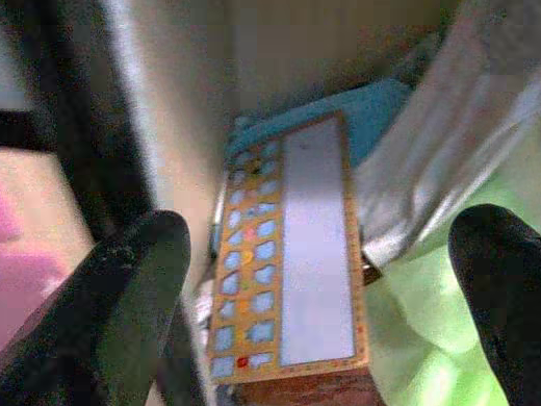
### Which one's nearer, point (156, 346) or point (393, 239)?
Point (156, 346).

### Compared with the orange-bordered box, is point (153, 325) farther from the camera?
No.

